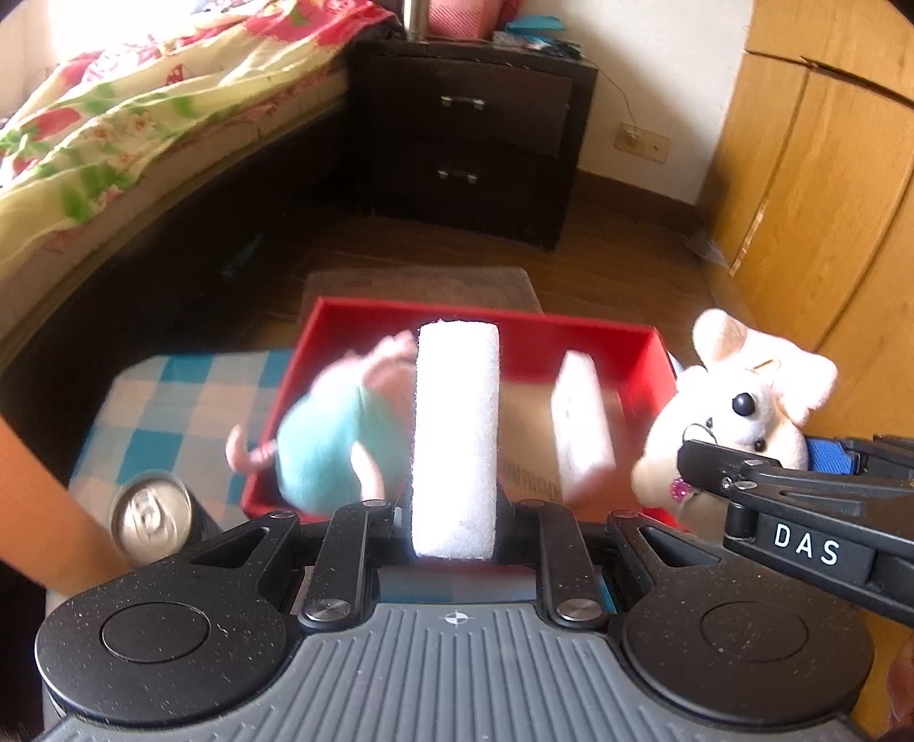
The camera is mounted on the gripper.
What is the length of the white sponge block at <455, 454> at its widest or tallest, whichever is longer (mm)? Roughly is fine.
54
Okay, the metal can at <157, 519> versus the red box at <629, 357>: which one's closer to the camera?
metal can
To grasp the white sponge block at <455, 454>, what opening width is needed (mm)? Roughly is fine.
18
